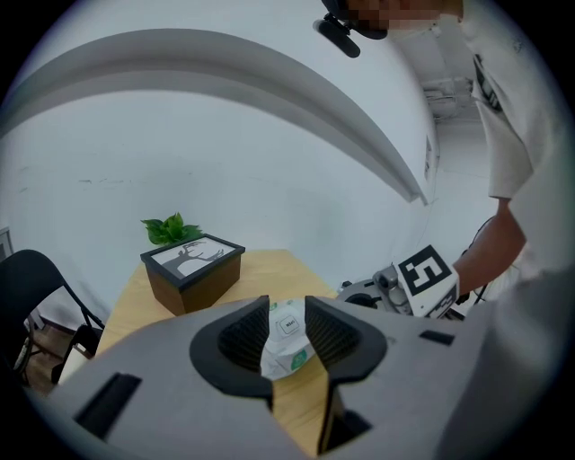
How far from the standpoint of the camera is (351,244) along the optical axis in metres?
0.971

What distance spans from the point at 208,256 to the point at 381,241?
4.919 ft

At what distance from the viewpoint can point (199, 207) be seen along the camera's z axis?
0.446 metres

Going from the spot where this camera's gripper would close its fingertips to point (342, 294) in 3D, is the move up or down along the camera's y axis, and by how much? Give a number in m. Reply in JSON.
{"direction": "down", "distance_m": 0.053}

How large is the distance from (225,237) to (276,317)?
39.7 cm

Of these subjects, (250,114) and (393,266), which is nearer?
(393,266)

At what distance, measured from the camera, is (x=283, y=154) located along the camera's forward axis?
0.532 metres

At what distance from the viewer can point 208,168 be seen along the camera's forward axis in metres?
0.419

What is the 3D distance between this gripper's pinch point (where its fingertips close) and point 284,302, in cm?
21.3

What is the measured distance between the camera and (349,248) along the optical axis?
974 mm

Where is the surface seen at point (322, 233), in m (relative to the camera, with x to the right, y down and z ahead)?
(0.204, 0.018, 0.780)

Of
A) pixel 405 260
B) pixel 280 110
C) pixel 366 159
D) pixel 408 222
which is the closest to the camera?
pixel 405 260

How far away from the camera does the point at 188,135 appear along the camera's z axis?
34.6cm

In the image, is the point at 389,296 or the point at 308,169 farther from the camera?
the point at 308,169

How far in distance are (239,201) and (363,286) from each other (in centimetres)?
49.0

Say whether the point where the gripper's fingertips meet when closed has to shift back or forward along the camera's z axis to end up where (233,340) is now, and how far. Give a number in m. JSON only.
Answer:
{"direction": "back", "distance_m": 0.045}

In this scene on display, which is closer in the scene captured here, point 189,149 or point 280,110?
point 189,149

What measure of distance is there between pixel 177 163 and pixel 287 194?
0.452 metres

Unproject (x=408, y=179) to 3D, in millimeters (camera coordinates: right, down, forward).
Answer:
(1226, -521, 1066)

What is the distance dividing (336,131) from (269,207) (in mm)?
555

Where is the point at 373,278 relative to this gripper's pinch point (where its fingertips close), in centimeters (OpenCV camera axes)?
(12.7, 2.4, 7.8)

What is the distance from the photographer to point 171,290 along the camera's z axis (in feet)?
0.602

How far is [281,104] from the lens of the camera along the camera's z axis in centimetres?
45.0

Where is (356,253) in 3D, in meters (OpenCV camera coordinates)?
(0.565, 0.197, 1.049)

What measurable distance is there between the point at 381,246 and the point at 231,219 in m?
1.474

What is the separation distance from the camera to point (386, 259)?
1520 mm

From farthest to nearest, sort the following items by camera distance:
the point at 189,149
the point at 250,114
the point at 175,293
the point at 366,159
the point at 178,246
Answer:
the point at 366,159
the point at 250,114
the point at 189,149
the point at 178,246
the point at 175,293
